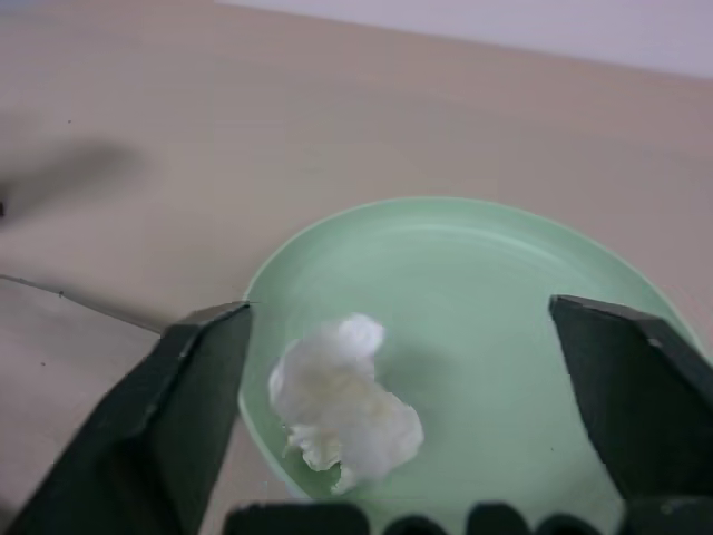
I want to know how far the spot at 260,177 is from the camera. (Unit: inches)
12 inches or so.
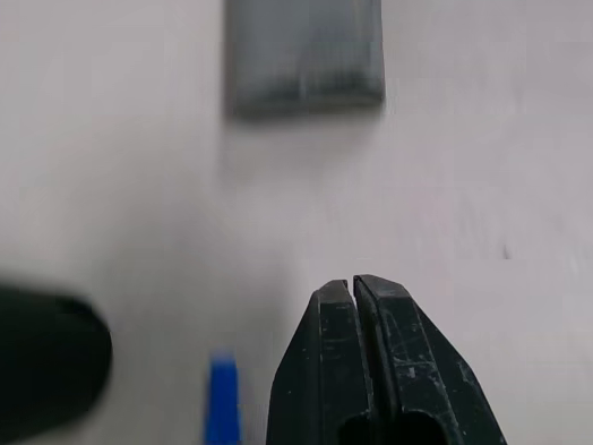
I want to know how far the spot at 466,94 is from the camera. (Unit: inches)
7 inches or so.
